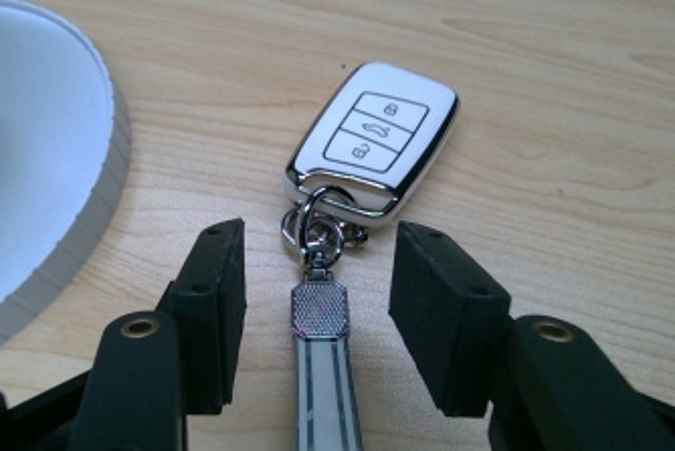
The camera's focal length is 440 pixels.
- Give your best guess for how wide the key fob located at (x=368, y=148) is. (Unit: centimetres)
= 3.8
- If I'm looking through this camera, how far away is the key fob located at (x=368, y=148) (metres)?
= 0.136
